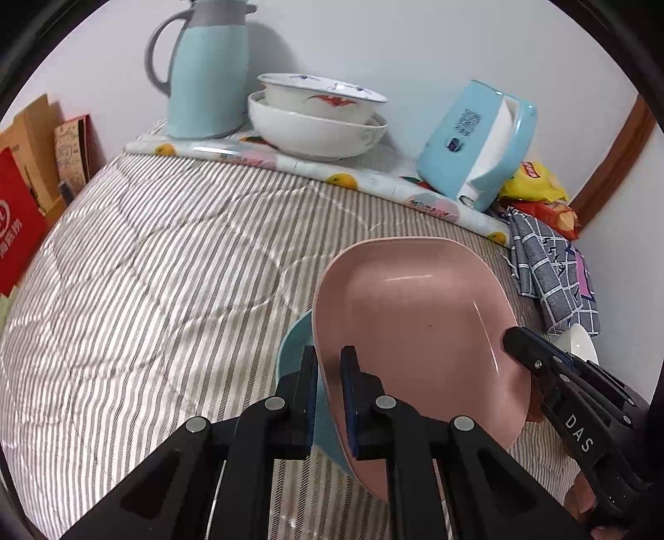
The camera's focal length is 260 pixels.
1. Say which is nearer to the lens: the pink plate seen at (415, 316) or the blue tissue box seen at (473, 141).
pink plate
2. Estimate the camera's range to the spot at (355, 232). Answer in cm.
26.5
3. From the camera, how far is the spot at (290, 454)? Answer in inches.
2.6
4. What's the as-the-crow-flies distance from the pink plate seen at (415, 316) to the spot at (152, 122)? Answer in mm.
609
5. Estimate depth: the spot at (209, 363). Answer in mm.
166
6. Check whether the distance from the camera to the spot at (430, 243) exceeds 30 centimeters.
No
